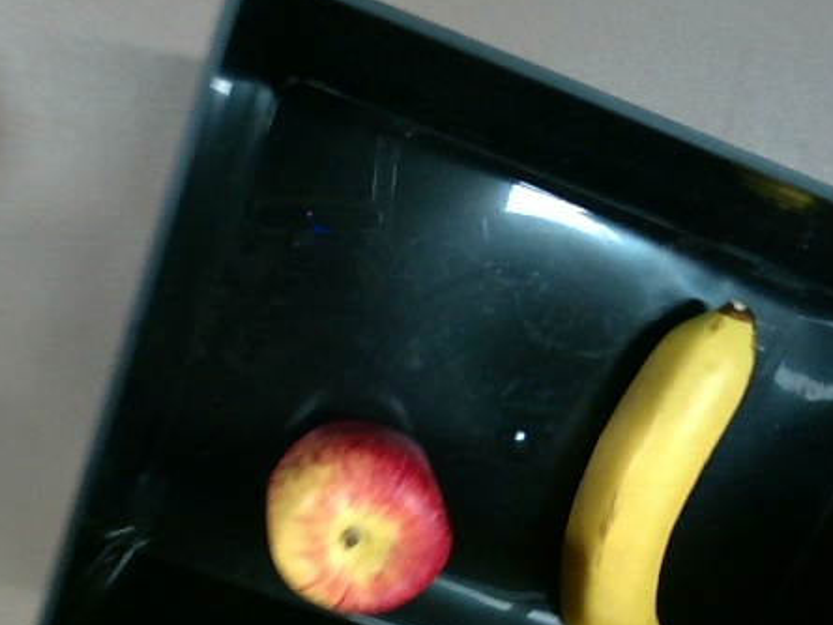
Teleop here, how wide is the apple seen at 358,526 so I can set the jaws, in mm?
Approx. 66 mm

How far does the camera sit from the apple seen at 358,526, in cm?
Approx. 26.2 cm

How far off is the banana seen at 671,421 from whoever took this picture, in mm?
Approx. 284 mm

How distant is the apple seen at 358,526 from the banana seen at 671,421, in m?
Approx. 0.131 m

